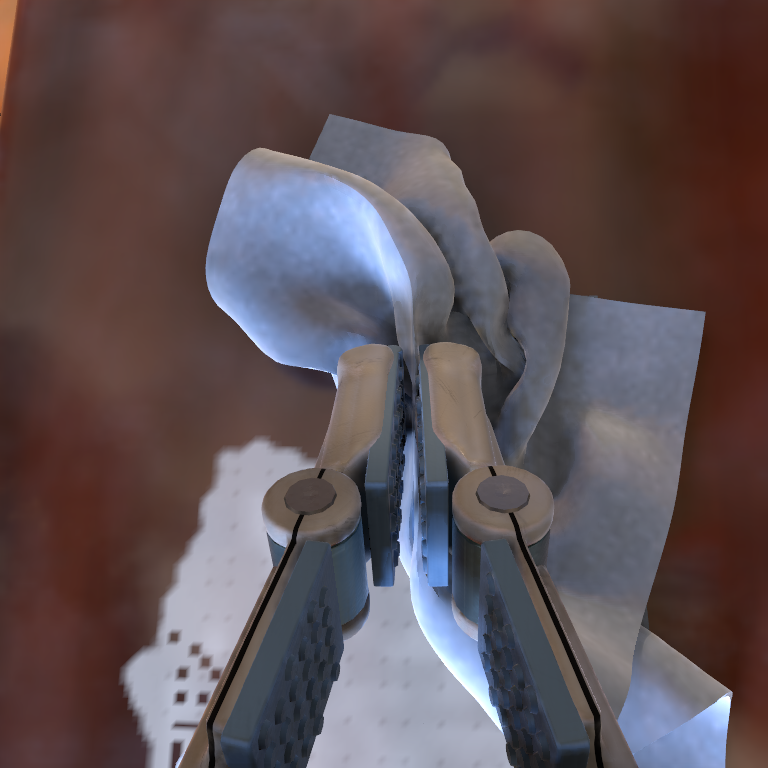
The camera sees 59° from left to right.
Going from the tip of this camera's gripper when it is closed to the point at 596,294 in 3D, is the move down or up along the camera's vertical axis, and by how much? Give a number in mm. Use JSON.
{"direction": "up", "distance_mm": 30}

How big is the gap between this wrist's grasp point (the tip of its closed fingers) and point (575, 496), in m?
0.037

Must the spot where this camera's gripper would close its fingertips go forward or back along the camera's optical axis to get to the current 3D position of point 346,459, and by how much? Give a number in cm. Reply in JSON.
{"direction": "back", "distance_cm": 2.6}

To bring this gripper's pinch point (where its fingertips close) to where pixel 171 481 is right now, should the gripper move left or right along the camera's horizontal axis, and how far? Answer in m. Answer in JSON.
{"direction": "left", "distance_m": 0.055}

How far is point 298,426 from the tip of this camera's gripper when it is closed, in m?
0.034

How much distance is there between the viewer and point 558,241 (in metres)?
0.163

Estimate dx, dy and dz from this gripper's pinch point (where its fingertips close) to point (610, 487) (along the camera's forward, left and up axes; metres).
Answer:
(0.003, -0.041, -0.012)

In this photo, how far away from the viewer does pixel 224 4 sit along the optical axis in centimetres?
18.1

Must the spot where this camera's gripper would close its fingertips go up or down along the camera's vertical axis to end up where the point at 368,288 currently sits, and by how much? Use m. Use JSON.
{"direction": "up", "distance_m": 0.031}

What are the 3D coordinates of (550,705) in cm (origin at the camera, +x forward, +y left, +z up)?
(7.3, -1.8, -3.5)

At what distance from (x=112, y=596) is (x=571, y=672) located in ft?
0.374

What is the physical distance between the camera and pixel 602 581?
0.135m

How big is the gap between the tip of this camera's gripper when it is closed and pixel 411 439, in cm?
1.6

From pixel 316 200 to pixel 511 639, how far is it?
0.333ft

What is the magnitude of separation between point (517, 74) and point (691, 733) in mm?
157

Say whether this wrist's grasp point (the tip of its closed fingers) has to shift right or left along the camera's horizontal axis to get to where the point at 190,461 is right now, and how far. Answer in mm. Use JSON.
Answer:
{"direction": "left", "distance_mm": 50}

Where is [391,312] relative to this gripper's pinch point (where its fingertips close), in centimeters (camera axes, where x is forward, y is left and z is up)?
(2.0, 0.3, 2.6)

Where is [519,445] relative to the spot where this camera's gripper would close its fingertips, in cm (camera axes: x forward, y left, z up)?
(0.7, -2.3, -0.4)

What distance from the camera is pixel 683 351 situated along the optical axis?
6.02 inches

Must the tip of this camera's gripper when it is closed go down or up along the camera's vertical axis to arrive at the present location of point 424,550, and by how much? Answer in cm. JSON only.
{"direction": "down", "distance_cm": 1.9}
